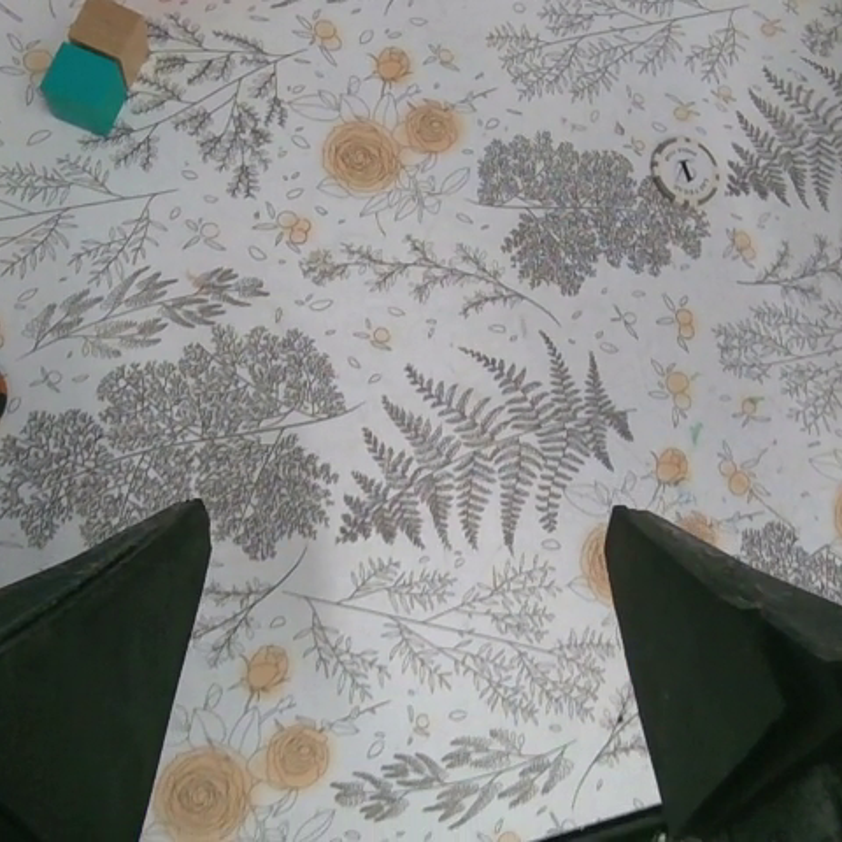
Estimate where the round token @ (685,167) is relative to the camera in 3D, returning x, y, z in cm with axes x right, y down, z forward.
14.6, -14.3, 41.1

